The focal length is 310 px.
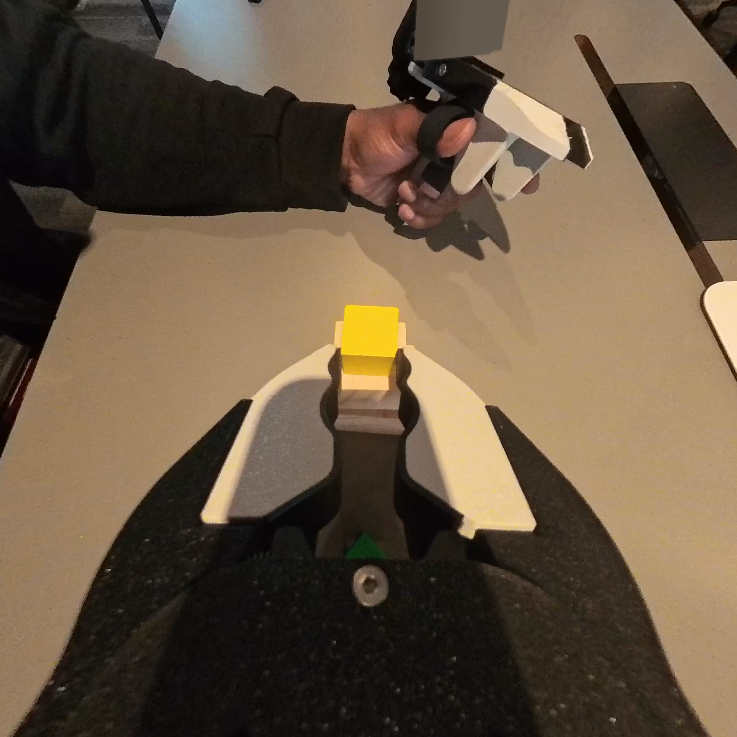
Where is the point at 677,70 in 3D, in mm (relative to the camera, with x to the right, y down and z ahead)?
(403, -389, 404)

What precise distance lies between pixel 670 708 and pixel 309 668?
1.87 inches

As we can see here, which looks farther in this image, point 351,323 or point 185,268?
point 185,268

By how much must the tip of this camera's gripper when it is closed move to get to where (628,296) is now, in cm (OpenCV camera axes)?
(23.4, -5.4, 13.4)

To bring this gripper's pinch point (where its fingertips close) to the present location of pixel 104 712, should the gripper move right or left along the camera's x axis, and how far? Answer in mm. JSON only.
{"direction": "left", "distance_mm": 31}

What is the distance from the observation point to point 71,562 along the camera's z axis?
20.3cm

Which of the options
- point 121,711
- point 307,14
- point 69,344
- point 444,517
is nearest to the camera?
point 121,711

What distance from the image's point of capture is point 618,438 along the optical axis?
23.1 cm

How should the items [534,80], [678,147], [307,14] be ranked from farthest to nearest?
[307,14]
[534,80]
[678,147]

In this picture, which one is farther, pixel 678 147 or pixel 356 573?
pixel 678 147

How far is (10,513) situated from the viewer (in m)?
0.21

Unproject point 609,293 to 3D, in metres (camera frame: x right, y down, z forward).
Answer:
(0.218, -0.068, 0.279)

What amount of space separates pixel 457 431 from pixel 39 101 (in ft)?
1.33

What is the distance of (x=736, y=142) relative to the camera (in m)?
0.35

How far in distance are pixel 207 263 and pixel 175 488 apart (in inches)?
11.09

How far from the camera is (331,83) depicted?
0.40 metres

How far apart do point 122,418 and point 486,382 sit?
0.29m

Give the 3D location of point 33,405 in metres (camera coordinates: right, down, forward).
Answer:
(-0.262, 0.029, 0.242)

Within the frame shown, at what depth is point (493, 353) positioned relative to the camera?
0.26 meters

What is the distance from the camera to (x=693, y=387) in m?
0.25

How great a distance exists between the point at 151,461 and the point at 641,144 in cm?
59.0

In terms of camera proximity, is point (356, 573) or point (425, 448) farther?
point (425, 448)

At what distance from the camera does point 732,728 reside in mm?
172

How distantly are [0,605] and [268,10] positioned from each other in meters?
0.74

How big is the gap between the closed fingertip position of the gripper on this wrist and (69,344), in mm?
279

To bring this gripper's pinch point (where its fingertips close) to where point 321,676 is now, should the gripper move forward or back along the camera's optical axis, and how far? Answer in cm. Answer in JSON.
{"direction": "back", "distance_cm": 10.3}

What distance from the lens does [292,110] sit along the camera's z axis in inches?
10.61
